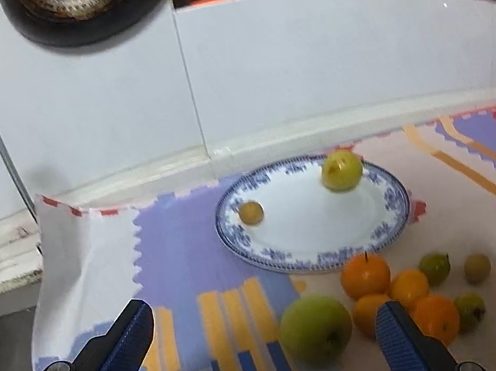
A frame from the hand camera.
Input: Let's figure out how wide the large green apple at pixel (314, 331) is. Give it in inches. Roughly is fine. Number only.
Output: 2
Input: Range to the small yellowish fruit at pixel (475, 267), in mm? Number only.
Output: 236
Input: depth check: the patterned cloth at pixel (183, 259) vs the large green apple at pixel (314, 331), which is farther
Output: patterned cloth
